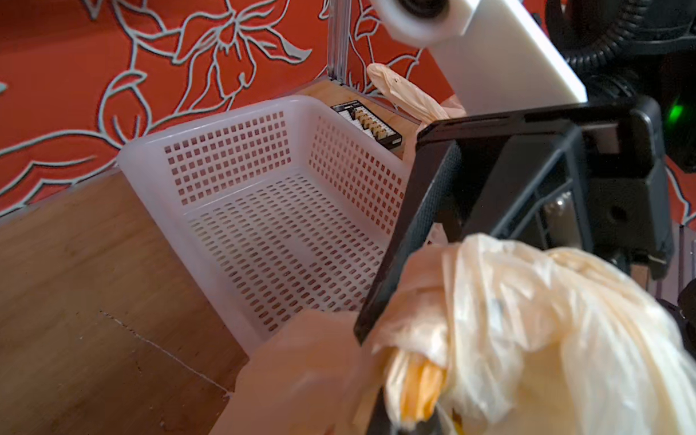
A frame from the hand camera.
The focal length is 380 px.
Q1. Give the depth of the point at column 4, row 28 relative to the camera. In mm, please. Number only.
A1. 464

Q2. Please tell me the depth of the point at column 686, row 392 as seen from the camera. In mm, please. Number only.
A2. 72

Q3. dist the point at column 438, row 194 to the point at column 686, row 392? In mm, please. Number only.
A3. 91

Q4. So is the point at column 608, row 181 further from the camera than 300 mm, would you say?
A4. No

